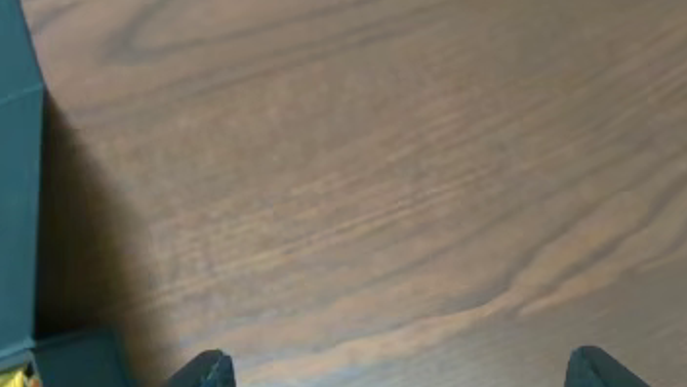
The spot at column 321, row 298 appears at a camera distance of 39.3 cm.
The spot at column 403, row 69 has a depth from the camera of 40.1 cm.
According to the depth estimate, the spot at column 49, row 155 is 42.4 cm from the camera.
